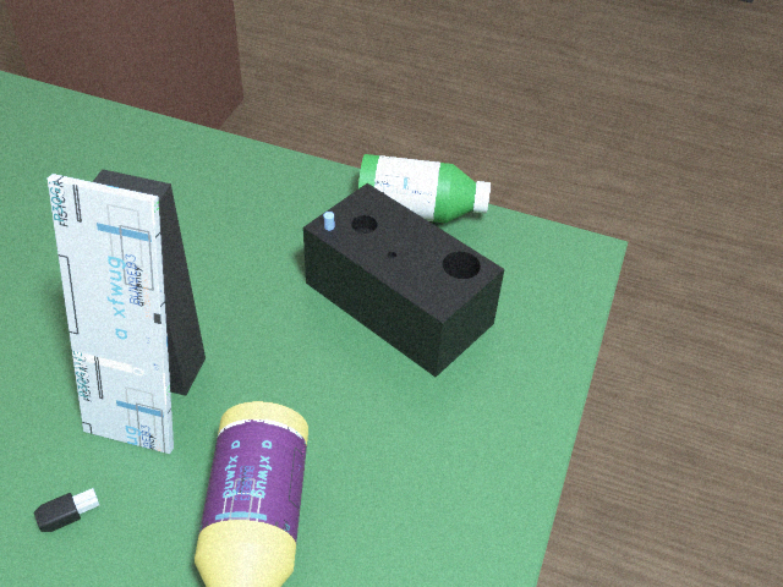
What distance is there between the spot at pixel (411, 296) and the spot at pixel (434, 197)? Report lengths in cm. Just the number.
15.4

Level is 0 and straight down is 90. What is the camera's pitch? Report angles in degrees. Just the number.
48

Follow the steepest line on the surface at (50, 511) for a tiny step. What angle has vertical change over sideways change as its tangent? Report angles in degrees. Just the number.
0

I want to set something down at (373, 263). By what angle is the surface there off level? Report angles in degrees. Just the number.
0

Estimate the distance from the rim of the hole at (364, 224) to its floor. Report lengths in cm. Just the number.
1.5

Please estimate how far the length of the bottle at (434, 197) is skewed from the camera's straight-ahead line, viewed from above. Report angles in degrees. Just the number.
85

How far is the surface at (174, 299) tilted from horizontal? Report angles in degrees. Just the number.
90

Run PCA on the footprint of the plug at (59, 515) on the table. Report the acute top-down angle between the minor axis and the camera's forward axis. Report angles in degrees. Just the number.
29

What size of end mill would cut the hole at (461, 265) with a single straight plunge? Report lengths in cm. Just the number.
3.1

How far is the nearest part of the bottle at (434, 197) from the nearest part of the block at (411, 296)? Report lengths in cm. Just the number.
1.7

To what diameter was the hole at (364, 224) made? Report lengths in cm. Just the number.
2.2

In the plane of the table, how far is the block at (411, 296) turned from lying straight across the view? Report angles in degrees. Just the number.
42

